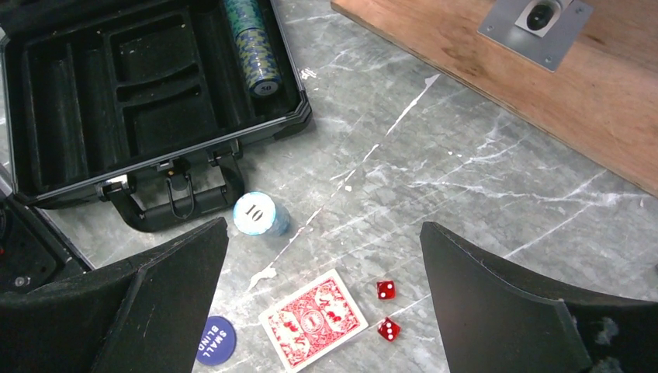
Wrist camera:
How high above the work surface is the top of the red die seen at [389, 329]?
1.6 cm.
